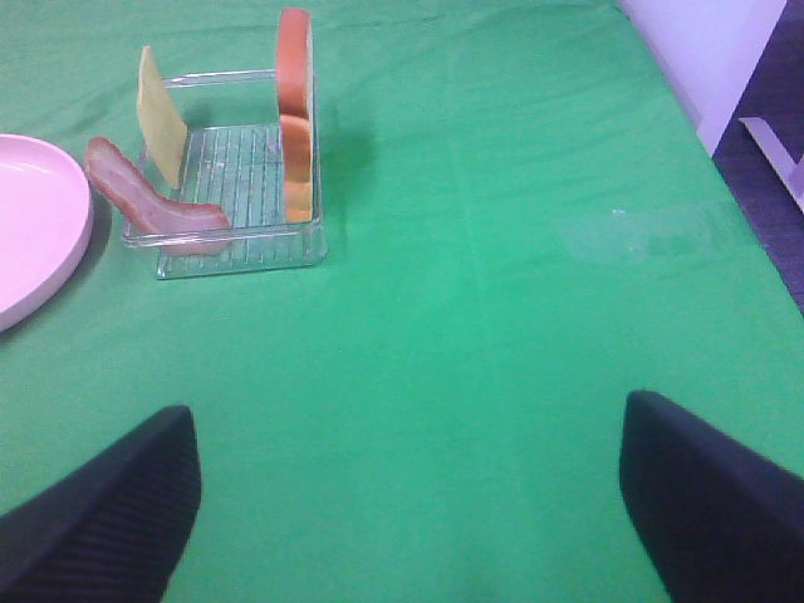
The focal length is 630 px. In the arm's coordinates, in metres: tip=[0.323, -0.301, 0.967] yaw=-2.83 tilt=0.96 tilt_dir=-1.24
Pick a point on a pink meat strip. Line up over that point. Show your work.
Pink meat strip: pixel (113, 175)
Spot straight below the gripper: below the image
Gap right in the image ≈ -0.188 m
Gap up in the image ≈ 0.249 m
Image right, in the arm's axes = (cos(yaw), sin(yaw)) = (cos(-2.83), sin(-2.83)) = (-0.952, -0.307)
Image up, in the arm's axes = (-sin(yaw), cos(yaw)) = (0.307, -0.952)
Move = gap right * image right + gap up * image up = -0.188 * (-0.952, -0.307) + 0.249 * (0.307, -0.952) = (0.255, -0.179) m
Goal = tip + move = (0.323, -0.301) + (0.255, -0.179) = (0.578, -0.480) m
Distance to move = sqrt(0.255^2 + (-0.179)^2) = 0.312 m
Lined up before moving (within 0.02 m)? 0.312 >= 0.02, so no
